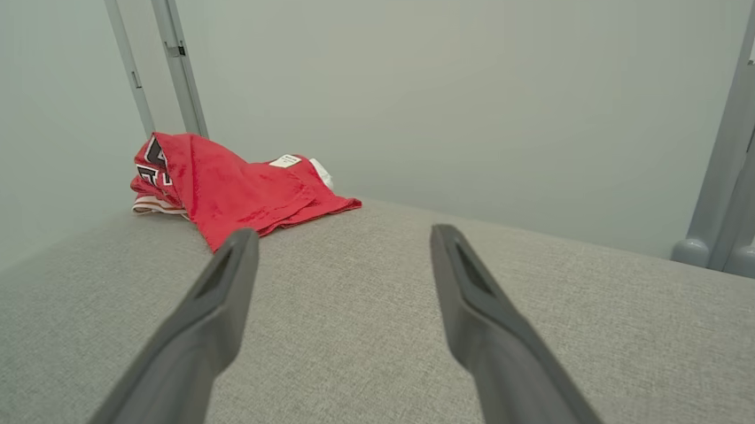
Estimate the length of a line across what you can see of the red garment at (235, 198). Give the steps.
True size ≈ 20.8 cm
Edge pixels: (135, 177), (318, 217)
Size in the image = √((318 - 135)² + (217 - 177)²) = 187 px
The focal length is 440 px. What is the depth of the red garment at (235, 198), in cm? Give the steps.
Depth = focal length · true size / size in the image = 440 · 20.8 / 187 = 48.9 cm
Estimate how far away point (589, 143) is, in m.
0.595
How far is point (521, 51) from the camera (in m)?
0.598
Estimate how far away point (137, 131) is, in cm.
94.9
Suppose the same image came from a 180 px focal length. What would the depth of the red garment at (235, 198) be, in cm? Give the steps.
Depth = focal length · true size / size in the image = 180 · 20.8 / 187 = 20.0 cm
